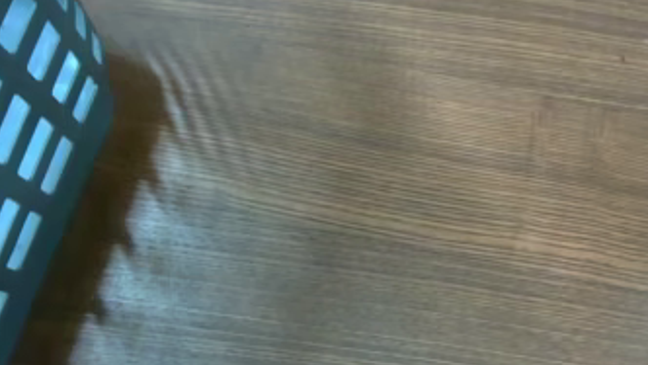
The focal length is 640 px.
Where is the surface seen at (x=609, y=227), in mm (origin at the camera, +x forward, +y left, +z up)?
(326, -156, -24)

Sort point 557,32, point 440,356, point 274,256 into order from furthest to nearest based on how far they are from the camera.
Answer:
1. point 557,32
2. point 274,256
3. point 440,356

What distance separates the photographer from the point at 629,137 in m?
0.341

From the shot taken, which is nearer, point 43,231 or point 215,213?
point 43,231

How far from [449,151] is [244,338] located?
0.483ft

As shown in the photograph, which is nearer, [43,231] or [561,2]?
[43,231]

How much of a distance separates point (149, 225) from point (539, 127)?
0.219 m

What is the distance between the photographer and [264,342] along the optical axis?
327 millimetres

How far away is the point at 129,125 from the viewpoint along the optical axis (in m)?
0.371

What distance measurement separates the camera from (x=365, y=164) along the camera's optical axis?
0.351 m

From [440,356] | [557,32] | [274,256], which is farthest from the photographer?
[557,32]

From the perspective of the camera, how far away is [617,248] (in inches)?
12.66

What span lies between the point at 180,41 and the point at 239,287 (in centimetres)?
14.7

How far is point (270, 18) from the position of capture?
38.5cm

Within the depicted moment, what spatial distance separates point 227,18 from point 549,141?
0.199 meters

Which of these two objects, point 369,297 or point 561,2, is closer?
point 369,297

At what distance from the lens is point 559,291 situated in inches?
12.52

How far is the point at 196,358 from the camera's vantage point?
0.328 metres

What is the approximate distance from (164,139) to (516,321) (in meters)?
0.213

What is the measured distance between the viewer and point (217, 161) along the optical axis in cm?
36.0

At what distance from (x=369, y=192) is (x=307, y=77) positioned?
77 millimetres

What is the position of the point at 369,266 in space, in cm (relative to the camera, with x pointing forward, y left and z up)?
(33.3, -2.5, -4.4)

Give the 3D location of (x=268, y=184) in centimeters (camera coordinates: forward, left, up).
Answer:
(35.3, 2.8, -0.1)
